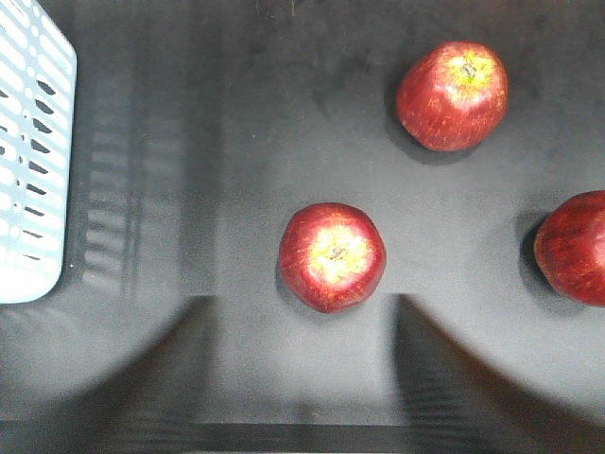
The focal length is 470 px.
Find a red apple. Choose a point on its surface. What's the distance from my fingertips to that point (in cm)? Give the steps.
Where the fingertips would meet: pixel (302, 329), depth ≈ 12.0 cm
Red apple: pixel (333, 254), depth ≈ 29.0 cm
Forward = object depth − fingertip depth = 29.0 − 12.0 = 17.0 cm
Right of the fingertips ≈ 1.9 cm
Down from the fingertips ≈ -0.4 cm
Distance = √(forward² + right² + down²) = √(17.0² + 1.9² + (-0.4)²) = 17.1 cm
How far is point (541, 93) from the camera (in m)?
0.384
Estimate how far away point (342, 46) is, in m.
0.406
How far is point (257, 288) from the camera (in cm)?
36.4
